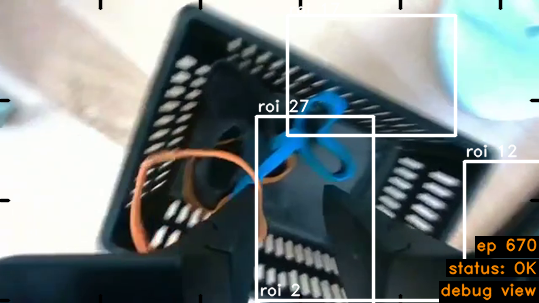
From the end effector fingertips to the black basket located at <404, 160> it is 10 centimeters.
